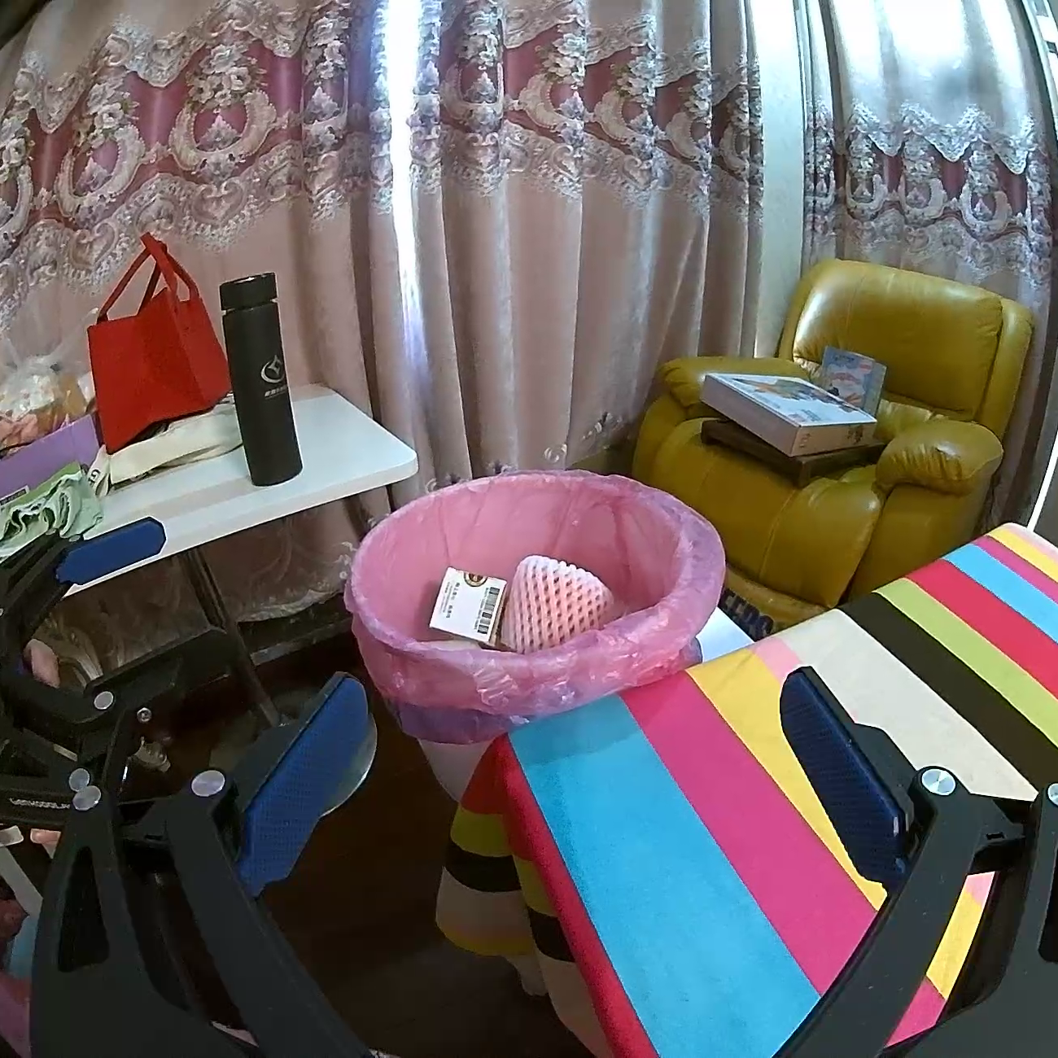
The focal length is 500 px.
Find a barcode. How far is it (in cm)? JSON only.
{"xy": [485, 609], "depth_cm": 38.0}
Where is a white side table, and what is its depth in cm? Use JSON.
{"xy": [343, 451], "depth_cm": 58.0}
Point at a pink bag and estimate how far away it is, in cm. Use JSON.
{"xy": [539, 668], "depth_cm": 24.4}
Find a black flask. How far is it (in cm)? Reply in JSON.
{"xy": [260, 381], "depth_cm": 43.2}
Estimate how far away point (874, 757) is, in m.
0.07
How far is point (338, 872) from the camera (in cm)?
71.7
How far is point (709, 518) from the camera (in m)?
1.13
